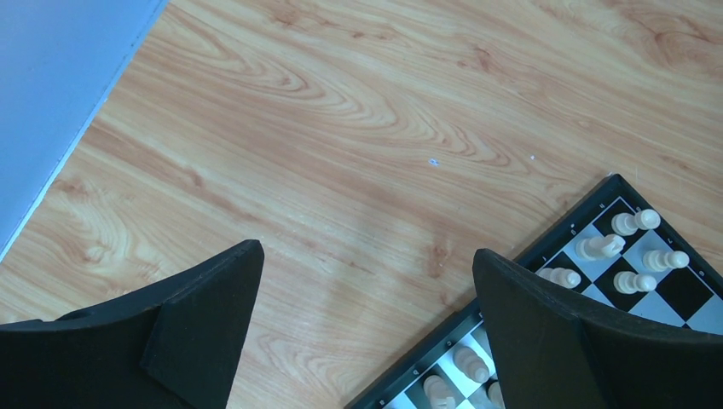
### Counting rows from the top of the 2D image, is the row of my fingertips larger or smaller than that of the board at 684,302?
The row number is smaller for the fingertips.

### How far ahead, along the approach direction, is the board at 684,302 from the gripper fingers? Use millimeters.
40 millimeters more.

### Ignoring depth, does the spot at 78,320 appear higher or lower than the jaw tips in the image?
The spot at 78,320 is lower in the image.

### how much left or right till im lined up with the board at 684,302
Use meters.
That's 0.231 meters right.

